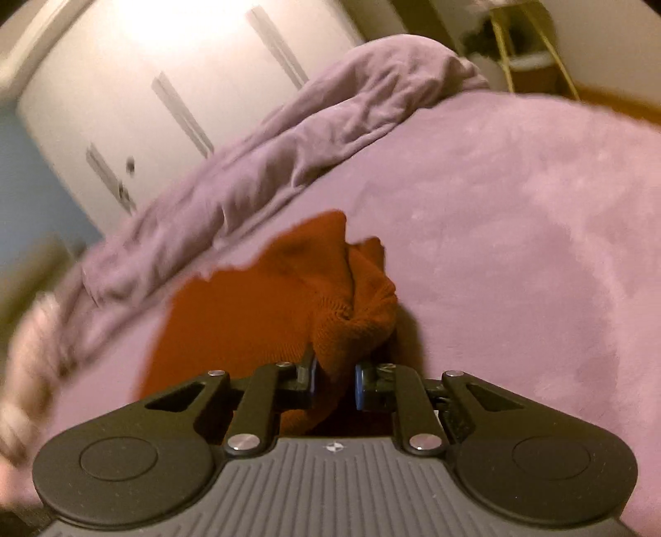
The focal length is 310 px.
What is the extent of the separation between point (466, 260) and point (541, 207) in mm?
77

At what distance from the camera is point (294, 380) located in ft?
0.317

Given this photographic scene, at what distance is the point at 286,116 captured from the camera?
1.959 ft

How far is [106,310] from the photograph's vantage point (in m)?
0.623

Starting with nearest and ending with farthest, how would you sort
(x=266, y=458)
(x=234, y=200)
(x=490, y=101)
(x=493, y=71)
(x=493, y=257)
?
(x=266, y=458) → (x=493, y=257) → (x=490, y=101) → (x=234, y=200) → (x=493, y=71)

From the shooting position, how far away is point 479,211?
23.2 centimetres

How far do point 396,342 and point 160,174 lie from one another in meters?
2.346

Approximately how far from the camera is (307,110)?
58.7cm

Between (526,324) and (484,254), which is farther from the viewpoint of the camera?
(484,254)

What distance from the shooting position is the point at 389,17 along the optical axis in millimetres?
2671

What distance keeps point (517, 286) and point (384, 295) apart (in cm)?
8.6

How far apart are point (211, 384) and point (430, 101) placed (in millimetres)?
610

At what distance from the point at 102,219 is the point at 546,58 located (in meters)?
3.469

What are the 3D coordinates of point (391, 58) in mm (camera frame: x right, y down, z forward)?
(119, -458, 511)

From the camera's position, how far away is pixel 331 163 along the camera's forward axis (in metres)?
0.527

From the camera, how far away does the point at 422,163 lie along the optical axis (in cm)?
34.7

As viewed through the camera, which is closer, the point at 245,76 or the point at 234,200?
the point at 234,200

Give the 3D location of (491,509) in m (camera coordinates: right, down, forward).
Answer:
(0.026, 0.038, 0.035)

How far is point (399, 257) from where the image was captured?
0.815 ft

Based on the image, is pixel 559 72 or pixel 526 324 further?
pixel 559 72

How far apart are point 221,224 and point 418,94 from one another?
44.7 centimetres

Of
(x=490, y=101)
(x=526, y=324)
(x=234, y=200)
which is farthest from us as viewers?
(x=234, y=200)

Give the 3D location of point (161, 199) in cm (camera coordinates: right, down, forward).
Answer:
(-55.1, -25.4, 85.1)
